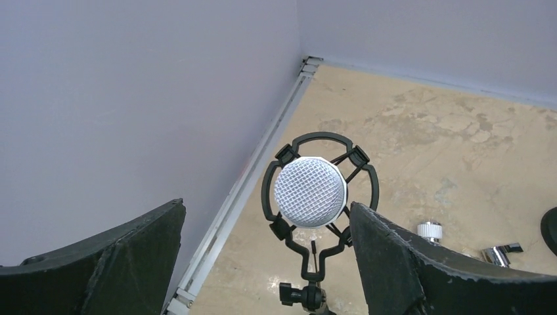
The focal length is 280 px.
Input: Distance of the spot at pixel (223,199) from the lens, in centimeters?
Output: The estimated depth of the spot at pixel (223,199) from the camera is 60.9 centimeters.
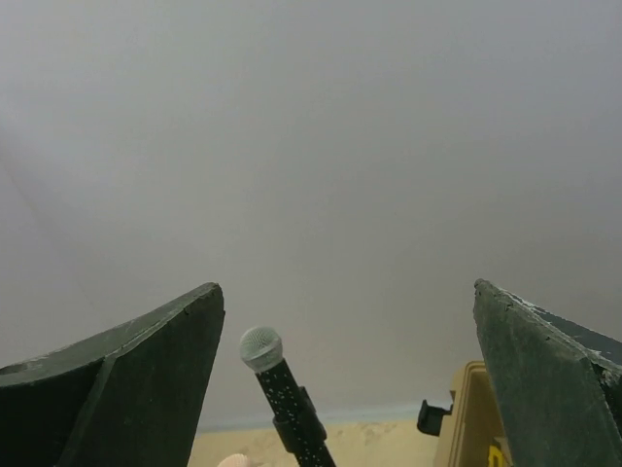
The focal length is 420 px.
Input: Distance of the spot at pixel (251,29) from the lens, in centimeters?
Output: The estimated depth of the spot at pixel (251,29) from the camera is 65.1 centimeters.
